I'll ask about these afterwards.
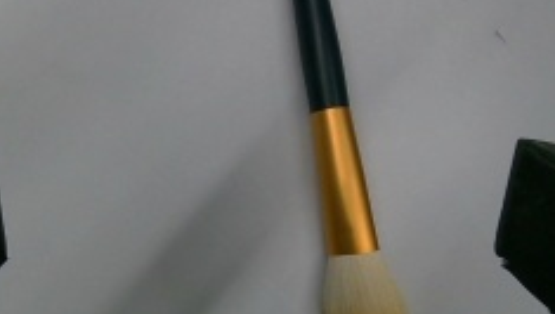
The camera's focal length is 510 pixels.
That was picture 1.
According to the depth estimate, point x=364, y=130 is 179 millimeters from the camera.
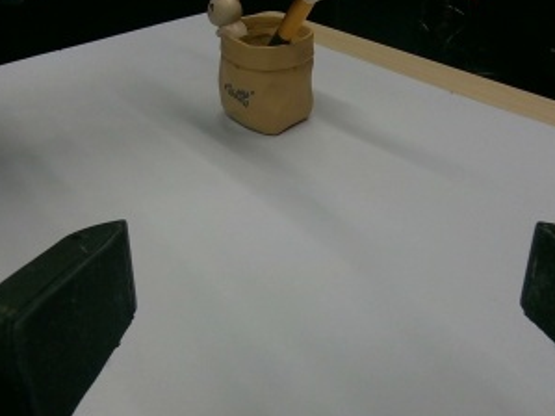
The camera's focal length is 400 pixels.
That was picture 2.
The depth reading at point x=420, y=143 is 326 millimeters.
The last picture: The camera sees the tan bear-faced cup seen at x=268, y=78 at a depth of 311 millimeters.
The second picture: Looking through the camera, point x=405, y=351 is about 192 millimeters away.
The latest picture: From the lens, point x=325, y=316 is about 210 millimeters away.
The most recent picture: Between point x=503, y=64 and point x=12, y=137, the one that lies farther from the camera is point x=503, y=64.
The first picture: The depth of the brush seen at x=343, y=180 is 164 millimeters.
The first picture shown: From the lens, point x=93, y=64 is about 162 millimeters away.
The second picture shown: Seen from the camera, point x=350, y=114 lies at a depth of 367 millimeters.
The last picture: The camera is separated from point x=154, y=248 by 253 millimeters.
